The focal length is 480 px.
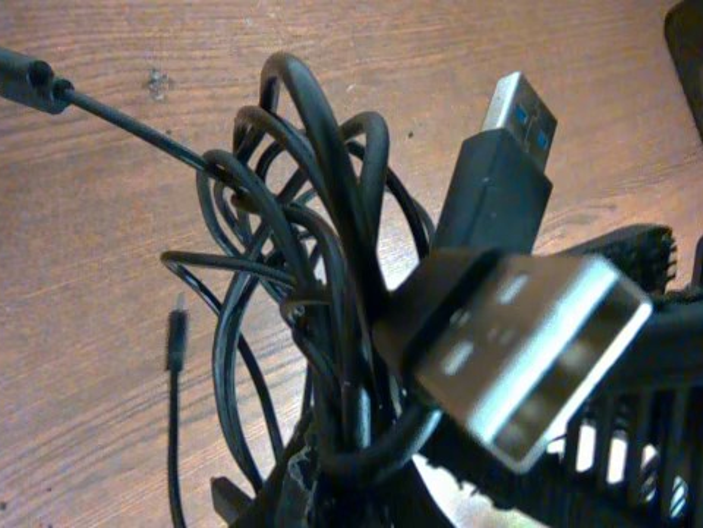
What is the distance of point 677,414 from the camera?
0.08m

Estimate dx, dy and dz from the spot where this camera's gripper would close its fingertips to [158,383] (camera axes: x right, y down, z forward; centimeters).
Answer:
(-10.8, 3.3, 17.1)

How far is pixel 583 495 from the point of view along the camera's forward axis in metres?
0.08

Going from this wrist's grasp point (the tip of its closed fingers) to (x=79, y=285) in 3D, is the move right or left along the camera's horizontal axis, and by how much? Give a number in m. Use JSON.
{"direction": "left", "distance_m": 0.139}

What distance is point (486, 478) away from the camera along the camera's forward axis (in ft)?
0.27

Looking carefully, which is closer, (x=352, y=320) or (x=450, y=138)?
(x=352, y=320)

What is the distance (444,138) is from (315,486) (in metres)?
0.34

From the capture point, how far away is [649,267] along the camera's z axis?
0.441ft

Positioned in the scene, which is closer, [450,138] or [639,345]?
[639,345]

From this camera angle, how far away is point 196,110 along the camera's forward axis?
0.888ft

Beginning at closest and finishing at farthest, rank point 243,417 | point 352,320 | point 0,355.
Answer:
point 352,320
point 0,355
point 243,417

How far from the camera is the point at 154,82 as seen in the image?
0.849 feet

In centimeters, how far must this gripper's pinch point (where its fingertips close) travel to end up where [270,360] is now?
21.3

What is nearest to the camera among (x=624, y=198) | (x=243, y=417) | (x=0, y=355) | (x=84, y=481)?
(x=0, y=355)

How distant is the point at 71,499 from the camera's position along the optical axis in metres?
0.25

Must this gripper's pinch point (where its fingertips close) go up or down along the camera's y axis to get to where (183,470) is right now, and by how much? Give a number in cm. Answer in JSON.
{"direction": "down", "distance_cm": 8.6}

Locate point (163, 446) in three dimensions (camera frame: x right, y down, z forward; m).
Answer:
(-0.107, 0.103, 0.269)

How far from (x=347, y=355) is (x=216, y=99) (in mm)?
232

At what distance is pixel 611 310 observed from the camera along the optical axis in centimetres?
6.3

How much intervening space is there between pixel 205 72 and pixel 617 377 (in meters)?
0.27

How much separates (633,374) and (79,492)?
0.905 ft

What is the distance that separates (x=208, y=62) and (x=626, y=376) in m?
0.27

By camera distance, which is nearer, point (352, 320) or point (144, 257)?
point (352, 320)

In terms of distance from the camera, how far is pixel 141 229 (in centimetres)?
25.8

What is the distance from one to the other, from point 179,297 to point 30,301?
0.232 feet

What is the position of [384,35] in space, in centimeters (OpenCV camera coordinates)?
(2.3, -16.1, 33.5)

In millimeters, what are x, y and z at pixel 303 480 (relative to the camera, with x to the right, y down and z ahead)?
(-6, 30, 65)
